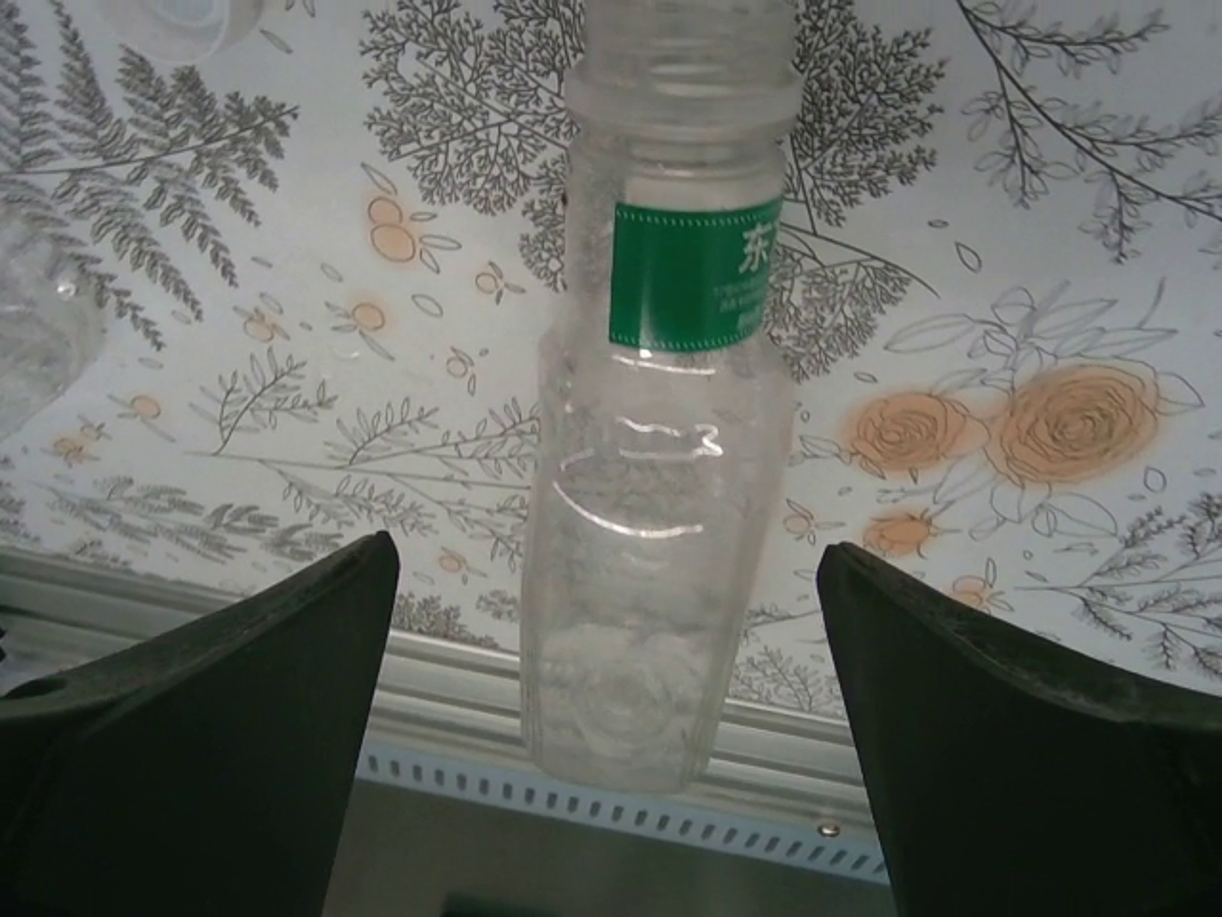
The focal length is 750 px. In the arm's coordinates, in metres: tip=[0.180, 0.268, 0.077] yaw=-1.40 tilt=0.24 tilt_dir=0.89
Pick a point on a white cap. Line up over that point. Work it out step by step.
White cap: pixel (167, 29)
Going straight down, the gripper lands at: (648, 371)
Error right in the picture ≈ -0.103 m
Error up in the picture ≈ 0.078 m
Picture right, in the arm's axes = (cos(yaw), sin(yaw)) = (cos(-1.40), sin(-1.40)) = (0.170, -0.985)
Picture up, in the arm's axes = (-sin(yaw), cos(yaw)) = (0.985, 0.170)
Move = error right × picture right + error up × picture up = -0.103 × (0.170, -0.985) + 0.078 × (0.985, 0.170) = (0.059, 0.115) m
Target = tip + move = (0.180, 0.268) + (0.059, 0.115) = (0.239, 0.383) m
Length of the move = √(0.059² + 0.115²) = 0.129 m
Lined up before moving (within 0.02 m)? 0.129 ≥ 0.02, so no
